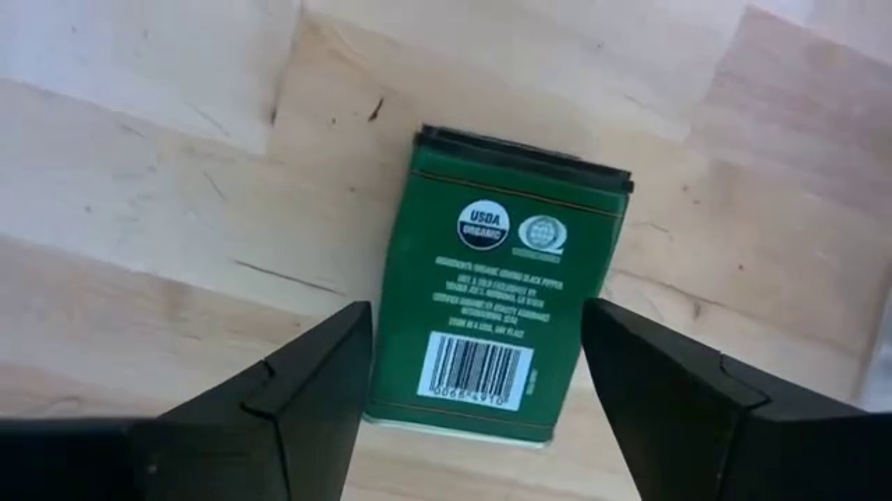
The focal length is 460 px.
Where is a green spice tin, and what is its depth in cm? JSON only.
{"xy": [512, 210], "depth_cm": 11.4}
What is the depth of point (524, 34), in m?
0.13
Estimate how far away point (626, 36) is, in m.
0.13
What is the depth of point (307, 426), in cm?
6.7
